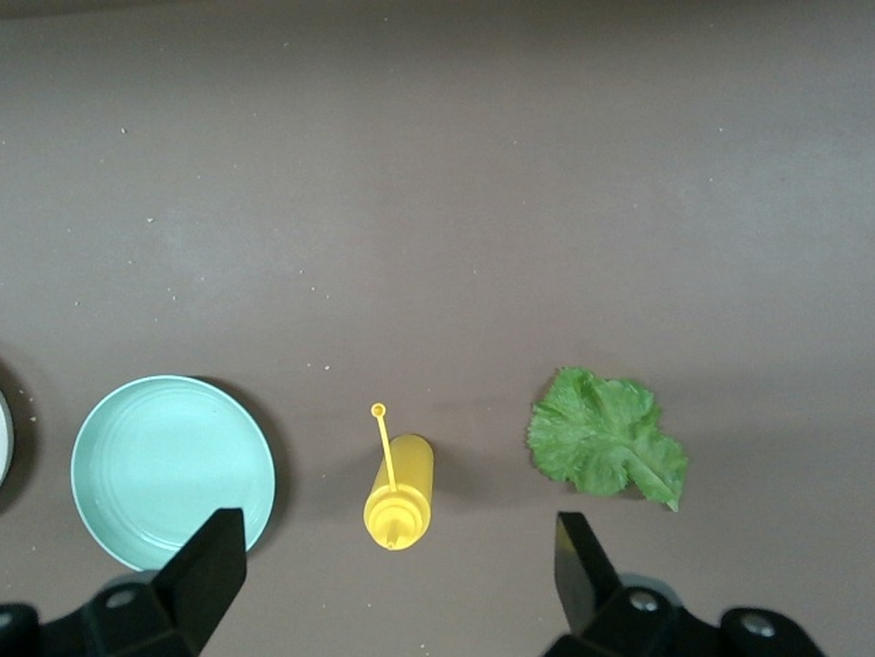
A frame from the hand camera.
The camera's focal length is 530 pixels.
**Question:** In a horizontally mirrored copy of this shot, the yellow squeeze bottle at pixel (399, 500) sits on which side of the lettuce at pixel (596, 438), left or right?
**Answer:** Right.

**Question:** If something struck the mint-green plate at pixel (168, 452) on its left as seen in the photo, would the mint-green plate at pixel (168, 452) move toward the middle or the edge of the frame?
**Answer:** The middle.

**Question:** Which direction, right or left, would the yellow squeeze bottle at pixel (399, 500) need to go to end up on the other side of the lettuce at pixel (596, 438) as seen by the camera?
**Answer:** Right.

